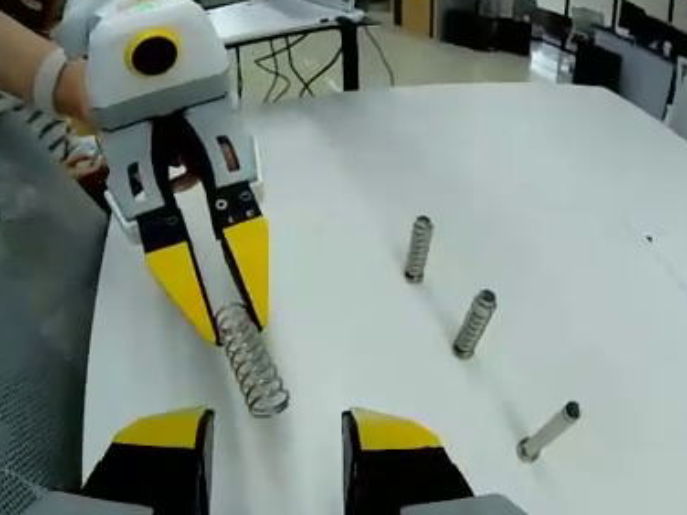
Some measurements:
Need depth of point <366, 194> from the camera. Tell me briefly. Answer: 15.8 in.
Give an estimate of the distance between point <496, 114> and point <274, 269>. Tell me briefly. Answer: Roughly 19.3 in in a straight line.
So how far away from us is point <300, 106> in this picture? Tell me briefly. Answer: I'd say 23.1 in.
